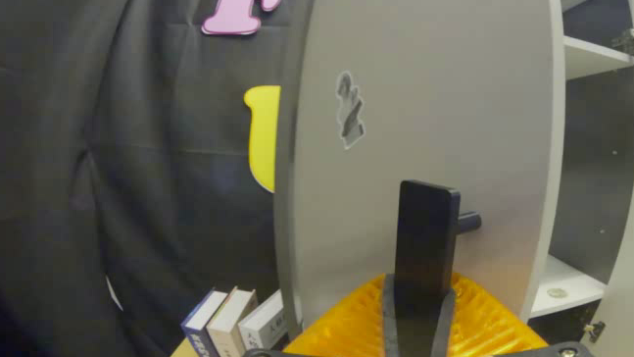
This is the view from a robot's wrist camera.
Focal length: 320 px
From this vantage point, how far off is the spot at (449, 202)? about 10.6 cm
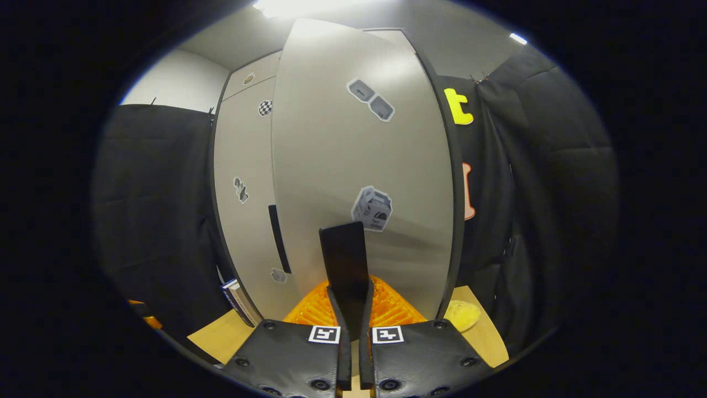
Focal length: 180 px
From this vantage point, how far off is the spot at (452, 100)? about 70.1 cm
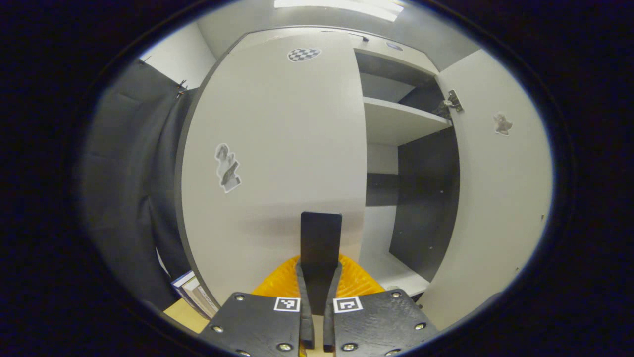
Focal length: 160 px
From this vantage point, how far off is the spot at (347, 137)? about 18.0 cm
